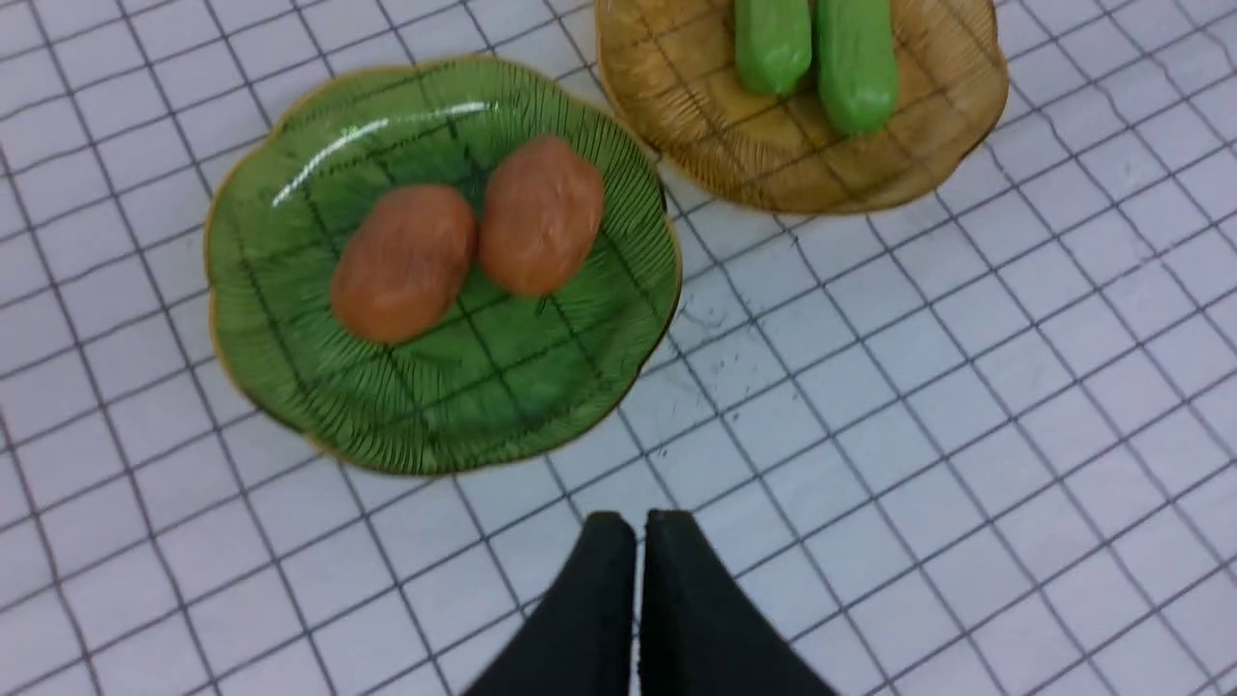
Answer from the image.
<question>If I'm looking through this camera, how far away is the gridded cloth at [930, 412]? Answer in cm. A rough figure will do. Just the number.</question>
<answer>49</answer>
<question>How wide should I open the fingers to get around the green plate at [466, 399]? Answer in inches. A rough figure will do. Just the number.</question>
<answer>10</answer>
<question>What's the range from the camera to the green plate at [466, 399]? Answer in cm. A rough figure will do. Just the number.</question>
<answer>47</answer>
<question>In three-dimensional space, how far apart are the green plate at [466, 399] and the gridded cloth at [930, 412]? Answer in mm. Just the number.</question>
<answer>258</answer>
